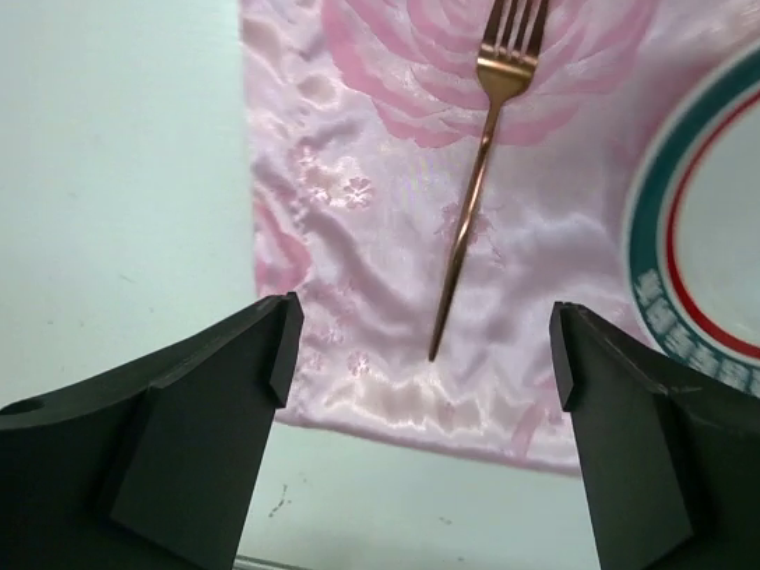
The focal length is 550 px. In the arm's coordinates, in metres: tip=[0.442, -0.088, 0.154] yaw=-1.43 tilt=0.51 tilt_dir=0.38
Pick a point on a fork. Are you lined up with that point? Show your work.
Fork: pixel (479, 178)
Where the gripper would land: (469, 181)
Error right in the picture ~ 0.005 m
Error up in the picture ~ 0.001 m
Picture right, in the arm's axes = (cos(yaw), sin(yaw)) = (cos(-1.43), sin(-1.43)) = (0.140, -0.990)
Picture up, in the arm's axes = (-sin(yaw), cos(yaw)) = (0.990, 0.140)
Move = error right * picture right + error up * picture up = 0.005 * (0.140, -0.990) + 0.001 * (0.990, 0.140) = (0.002, -0.005) m
Target = tip + move = (0.442, -0.088) + (0.002, -0.005) = (0.444, -0.093) m
Distance to move = sqrt(0.002**2 + (-0.005)**2) = 0.005 m
Lined up (within 0.02 m)? 0.005 < 0.02, so yes
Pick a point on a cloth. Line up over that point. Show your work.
Cloth: pixel (348, 120)
Where the gripper would land: (469, 181)
Error right in the picture ~ -0.060 m
Error up in the picture ~ 0.028 m
Picture right, in the arm's axes = (cos(yaw), sin(yaw)) = (cos(-1.43), sin(-1.43)) = (0.140, -0.990)
Picture up, in the arm's axes = (-sin(yaw), cos(yaw)) = (0.990, 0.140)
Move = error right * picture right + error up * picture up = -0.060 * (0.140, -0.990) + 0.028 * (0.990, 0.140) = (0.019, 0.063) m
Target = tip + move = (0.442, -0.088) + (0.019, 0.063) = (0.461, -0.025) m
Distance to move = sqrt(0.019**2 + 0.063**2) = 0.066 m
Lined up before the move (within 0.02 m)? 0.066 >= 0.02, so no
